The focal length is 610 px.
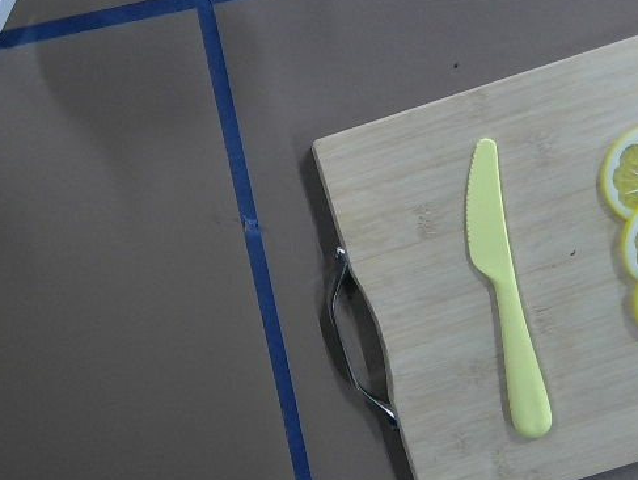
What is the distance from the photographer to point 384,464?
0.38 meters

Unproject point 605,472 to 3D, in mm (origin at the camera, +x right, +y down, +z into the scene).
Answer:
(178, 144, 381)

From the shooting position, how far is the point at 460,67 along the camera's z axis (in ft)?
1.19

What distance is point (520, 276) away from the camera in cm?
36.1

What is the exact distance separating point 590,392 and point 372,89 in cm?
22.2

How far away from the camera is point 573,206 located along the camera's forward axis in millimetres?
357

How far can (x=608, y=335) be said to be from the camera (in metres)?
0.36

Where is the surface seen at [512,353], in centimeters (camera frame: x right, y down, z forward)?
(11.4, 6.7, 36.2)

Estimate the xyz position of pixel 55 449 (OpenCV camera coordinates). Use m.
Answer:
(-0.162, 0.129, 0.369)

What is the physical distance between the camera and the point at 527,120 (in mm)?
354

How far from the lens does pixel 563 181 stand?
35.6 cm

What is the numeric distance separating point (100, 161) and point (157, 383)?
0.14 meters

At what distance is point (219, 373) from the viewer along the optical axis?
0.37 meters

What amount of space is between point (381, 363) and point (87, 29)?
0.27m

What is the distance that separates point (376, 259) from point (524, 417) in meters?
0.13

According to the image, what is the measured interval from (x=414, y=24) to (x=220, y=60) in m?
0.12

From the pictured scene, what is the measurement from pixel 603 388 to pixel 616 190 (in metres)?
0.12

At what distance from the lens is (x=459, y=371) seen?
36.4cm
